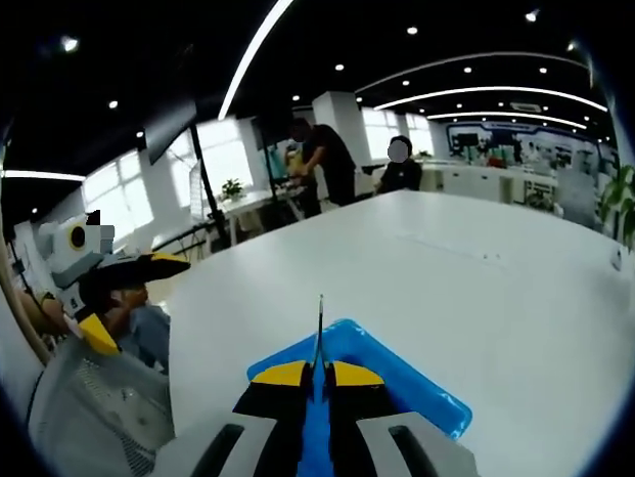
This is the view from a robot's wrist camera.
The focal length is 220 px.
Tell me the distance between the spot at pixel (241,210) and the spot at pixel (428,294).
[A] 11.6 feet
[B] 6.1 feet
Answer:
B
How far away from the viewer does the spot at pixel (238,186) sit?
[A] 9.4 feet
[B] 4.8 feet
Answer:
A
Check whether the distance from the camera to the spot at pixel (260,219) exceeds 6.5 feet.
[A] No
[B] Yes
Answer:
B
